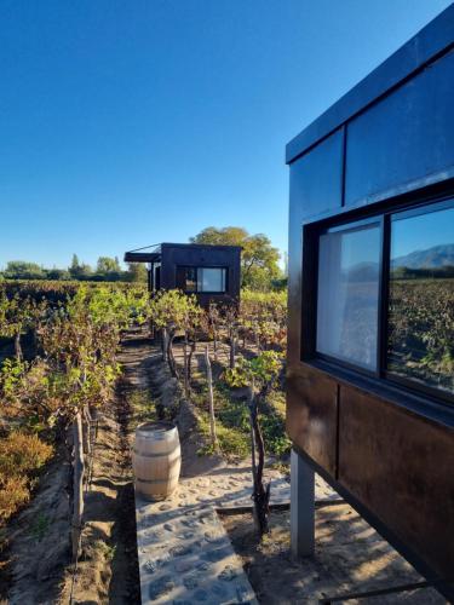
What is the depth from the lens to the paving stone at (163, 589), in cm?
397.3
